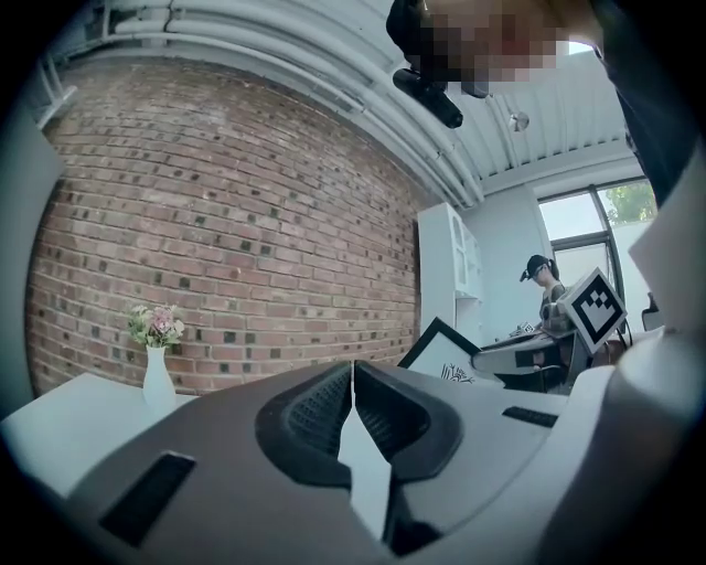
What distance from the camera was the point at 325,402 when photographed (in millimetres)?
74

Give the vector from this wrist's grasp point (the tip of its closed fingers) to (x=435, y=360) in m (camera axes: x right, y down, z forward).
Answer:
(0.106, 0.059, 0.096)

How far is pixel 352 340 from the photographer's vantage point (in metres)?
0.87

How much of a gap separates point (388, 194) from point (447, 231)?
1.740ft

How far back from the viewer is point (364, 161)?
109.8 centimetres

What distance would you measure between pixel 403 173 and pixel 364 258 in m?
1.10

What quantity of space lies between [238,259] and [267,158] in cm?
53.0

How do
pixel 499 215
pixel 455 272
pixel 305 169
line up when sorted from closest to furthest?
pixel 305 169 < pixel 455 272 < pixel 499 215

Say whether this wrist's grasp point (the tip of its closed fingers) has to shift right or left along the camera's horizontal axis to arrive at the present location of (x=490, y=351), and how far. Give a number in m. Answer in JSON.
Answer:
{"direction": "right", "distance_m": 0.161}

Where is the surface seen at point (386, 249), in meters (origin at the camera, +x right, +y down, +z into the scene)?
(0.231, -0.206, 1.122)

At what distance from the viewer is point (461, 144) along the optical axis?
1.45 metres

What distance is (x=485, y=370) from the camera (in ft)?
0.52

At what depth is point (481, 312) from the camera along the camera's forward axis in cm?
164.0

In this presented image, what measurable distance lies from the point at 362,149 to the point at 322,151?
41.6 centimetres

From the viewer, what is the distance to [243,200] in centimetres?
59.6

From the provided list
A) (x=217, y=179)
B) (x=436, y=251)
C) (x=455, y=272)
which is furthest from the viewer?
(x=436, y=251)

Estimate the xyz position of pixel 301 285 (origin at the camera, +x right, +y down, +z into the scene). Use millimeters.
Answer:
(-230, 24, 732)

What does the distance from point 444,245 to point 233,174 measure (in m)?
1.33

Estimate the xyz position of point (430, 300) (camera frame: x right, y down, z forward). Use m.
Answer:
(0.568, 0.152, 1.148)

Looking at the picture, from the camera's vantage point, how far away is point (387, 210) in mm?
1184

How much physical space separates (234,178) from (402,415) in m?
0.90

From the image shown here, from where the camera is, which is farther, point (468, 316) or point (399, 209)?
point (468, 316)

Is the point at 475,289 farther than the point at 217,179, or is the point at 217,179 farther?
the point at 475,289

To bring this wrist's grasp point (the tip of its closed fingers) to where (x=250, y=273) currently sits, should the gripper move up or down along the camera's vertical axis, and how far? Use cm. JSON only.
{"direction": "up", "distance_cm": 8.0}

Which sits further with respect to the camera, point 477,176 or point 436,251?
point 477,176

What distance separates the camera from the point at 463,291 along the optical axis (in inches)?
43.74

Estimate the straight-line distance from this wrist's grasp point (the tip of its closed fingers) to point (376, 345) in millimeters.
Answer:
946
